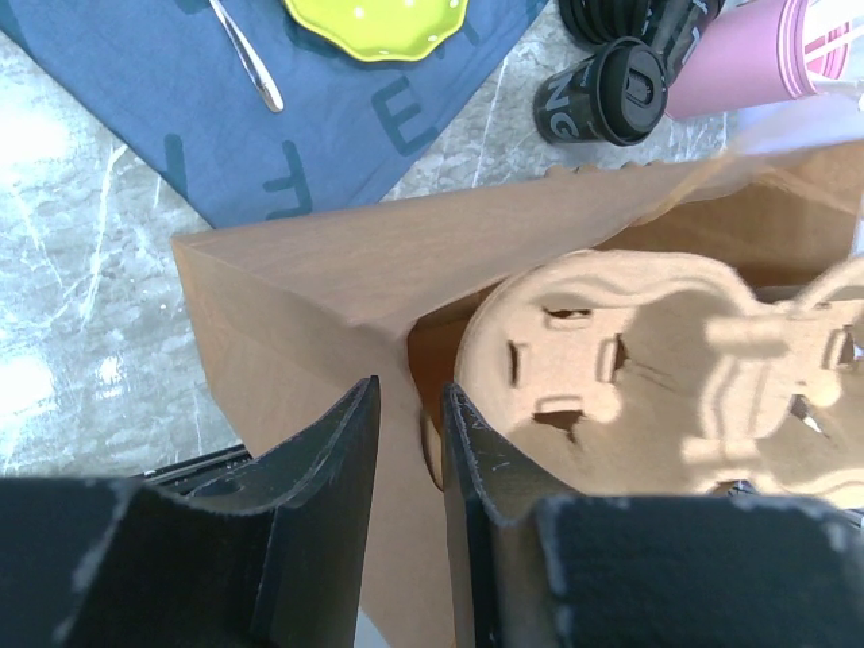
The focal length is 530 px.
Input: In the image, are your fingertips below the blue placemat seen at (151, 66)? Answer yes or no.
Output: yes
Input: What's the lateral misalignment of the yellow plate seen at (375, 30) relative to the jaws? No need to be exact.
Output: left 4 cm
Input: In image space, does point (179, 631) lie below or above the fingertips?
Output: below
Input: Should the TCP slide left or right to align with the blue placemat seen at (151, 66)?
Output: left
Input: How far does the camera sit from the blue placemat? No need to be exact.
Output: approx. 34 cm
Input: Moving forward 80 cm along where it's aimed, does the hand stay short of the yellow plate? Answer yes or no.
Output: no
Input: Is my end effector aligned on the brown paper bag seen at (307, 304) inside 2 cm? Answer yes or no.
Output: no
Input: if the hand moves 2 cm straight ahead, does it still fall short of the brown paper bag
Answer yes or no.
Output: yes
